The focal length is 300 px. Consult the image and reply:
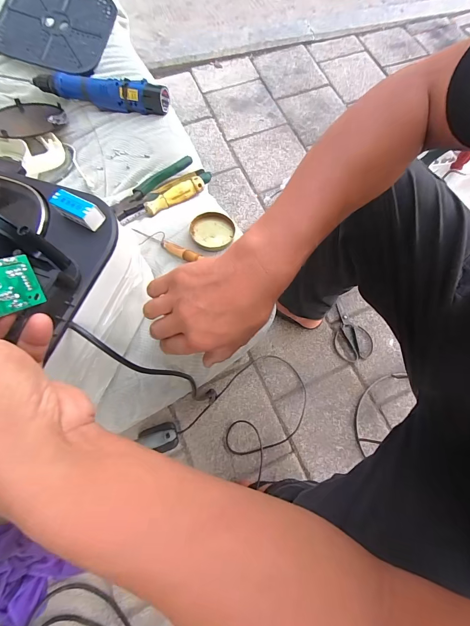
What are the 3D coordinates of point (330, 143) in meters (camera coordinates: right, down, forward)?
(0.092, -0.162, 0.284)

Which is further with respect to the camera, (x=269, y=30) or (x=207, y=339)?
(x=269, y=30)

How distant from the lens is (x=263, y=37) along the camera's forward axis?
1.165 metres

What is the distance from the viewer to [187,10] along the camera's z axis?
1195 millimetres

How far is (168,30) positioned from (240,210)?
2.730ft

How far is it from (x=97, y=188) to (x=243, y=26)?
3.684 feet

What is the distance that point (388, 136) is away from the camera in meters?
0.267

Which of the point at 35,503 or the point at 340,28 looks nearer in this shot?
the point at 35,503

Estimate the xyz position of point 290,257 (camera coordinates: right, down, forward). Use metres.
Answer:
(0.053, -0.052, 0.283)

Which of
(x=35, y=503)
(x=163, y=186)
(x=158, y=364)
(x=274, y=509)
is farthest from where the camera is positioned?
(x=163, y=186)

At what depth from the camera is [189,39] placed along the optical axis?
1138 millimetres

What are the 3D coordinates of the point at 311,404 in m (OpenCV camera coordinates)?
(0.207, 0.247, 0.815)

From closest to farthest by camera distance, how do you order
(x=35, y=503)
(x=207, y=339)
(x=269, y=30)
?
(x=35, y=503) → (x=207, y=339) → (x=269, y=30)

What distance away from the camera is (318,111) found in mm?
1109

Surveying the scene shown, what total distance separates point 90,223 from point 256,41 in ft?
4.292

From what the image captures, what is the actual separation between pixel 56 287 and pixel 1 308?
0.169 feet

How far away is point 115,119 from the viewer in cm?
60.7

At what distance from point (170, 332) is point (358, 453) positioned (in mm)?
674

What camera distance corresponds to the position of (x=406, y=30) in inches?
49.57

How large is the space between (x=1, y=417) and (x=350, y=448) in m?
0.804

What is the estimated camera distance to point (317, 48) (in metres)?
1.192

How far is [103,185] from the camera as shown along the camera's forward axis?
1.857ft

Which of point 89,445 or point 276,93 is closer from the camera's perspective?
point 89,445
